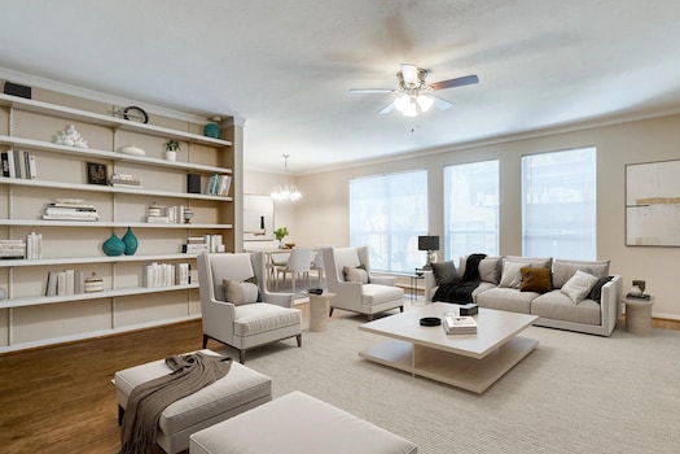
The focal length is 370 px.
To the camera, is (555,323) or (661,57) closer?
(661,57)

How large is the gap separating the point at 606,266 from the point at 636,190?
133cm

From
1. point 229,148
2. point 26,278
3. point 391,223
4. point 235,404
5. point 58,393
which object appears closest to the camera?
point 235,404

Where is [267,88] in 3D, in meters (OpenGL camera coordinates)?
(-0.81, 1.54, -4.22)

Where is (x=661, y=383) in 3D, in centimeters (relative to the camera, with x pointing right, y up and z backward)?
(251, -122, -272)

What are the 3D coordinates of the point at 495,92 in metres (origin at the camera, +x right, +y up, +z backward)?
(1.79, 1.53, -4.20)

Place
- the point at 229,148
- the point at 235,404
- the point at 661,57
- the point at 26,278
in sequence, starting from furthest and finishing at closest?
the point at 229,148
the point at 26,278
the point at 661,57
the point at 235,404

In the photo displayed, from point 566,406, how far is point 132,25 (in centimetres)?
426

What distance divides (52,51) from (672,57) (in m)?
5.64

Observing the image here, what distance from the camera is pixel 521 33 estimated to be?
2952 mm

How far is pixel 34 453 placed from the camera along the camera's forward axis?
2.05 m

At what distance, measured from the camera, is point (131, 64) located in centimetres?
367

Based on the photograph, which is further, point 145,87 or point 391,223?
point 391,223

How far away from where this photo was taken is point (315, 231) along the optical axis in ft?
30.7

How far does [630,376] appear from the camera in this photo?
2858 millimetres

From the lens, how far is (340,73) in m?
3.77

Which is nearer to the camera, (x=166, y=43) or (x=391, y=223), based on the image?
(x=166, y=43)

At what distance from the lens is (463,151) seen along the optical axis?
6.77 metres

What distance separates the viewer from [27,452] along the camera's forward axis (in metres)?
2.07

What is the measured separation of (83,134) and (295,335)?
3447 millimetres

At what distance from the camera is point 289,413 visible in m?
1.56

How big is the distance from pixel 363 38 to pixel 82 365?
384 cm

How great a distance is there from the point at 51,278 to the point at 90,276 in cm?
37
